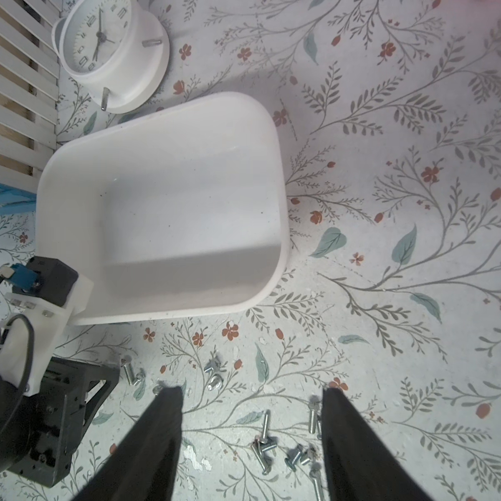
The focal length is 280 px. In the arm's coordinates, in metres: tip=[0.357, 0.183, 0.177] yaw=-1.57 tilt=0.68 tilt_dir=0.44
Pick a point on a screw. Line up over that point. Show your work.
Screw: at (254, 446)
Where the gripper would land: (310, 333)
Offset right in the picture ≈ -0.051 m
Offset up in the picture ≈ -0.095 m
Picture right, in the arm's axes = (cos(yaw), sin(yaw)) = (cos(-1.57), sin(-1.57)) = (0.001, -1.000)
Picture up, in the arm's axes = (-sin(yaw), cos(yaw)) = (1.000, 0.001)
Move = offset right × picture right + offset up × picture up = -0.051 × (0.001, -1.000) + (-0.095) × (1.000, 0.001) = (-0.095, 0.051) m
Goal = tip + move = (0.357, 0.183) + (-0.095, 0.051) = (0.262, 0.234) m
Distance to move = √((-0.095)² + 0.051²) = 0.108 m
Lined up already (within 0.02 m)? 0.108 ≥ 0.02, so no
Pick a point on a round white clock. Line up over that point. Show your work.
Round white clock: at (109, 39)
Where the gripper would land: (310, 333)
Offset right in the picture ≈ -0.196 m
Offset up in the picture ≈ 0.278 m
Picture right, in the arm's axes = (cos(yaw), sin(yaw)) = (cos(-1.57), sin(-1.57)) = (0.001, -1.000)
Picture up, in the arm's axes = (-sin(yaw), cos(yaw)) = (1.000, 0.001)
Move = offset right × picture right + offset up × picture up = -0.196 × (0.001, -1.000) + 0.278 × (1.000, 0.001) = (0.278, 0.196) m
Goal = tip + move = (0.357, 0.183) + (0.278, 0.196) = (0.635, 0.379) m
Distance to move = √(0.278² + 0.196²) = 0.340 m
Lined up already (within 0.02 m)? 0.340 ≥ 0.02, so no
